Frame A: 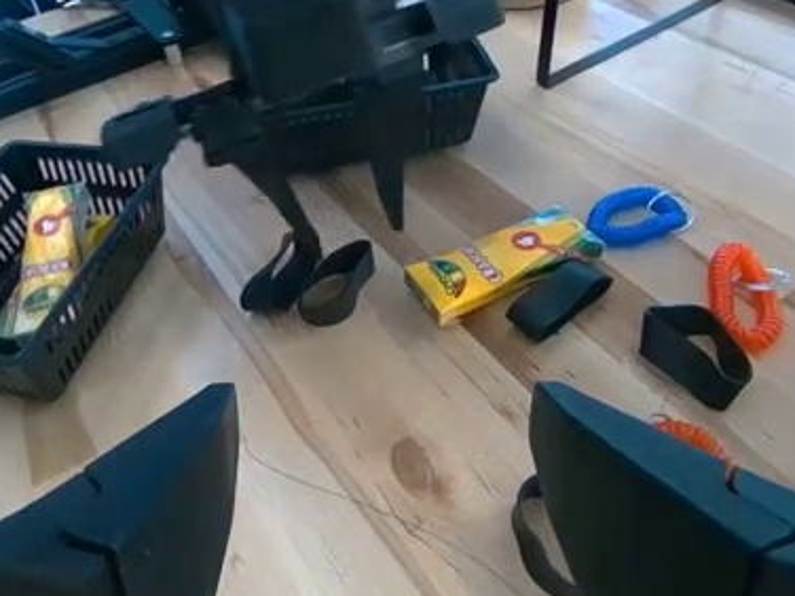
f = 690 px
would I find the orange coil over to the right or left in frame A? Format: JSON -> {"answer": "right"}
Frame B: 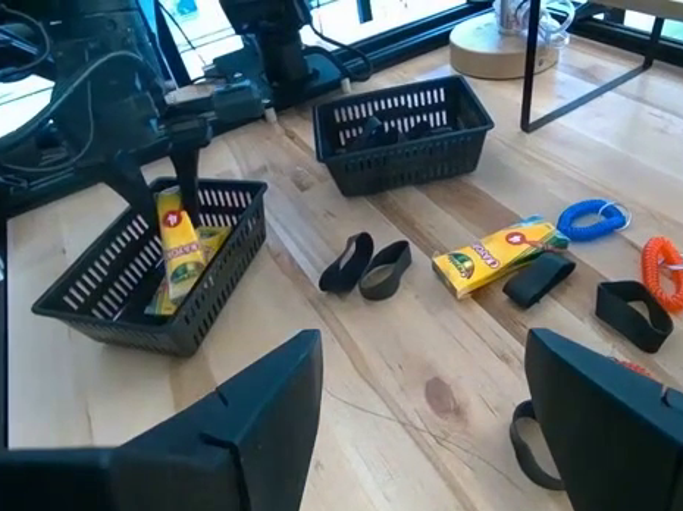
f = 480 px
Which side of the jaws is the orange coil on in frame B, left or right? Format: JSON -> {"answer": "right"}
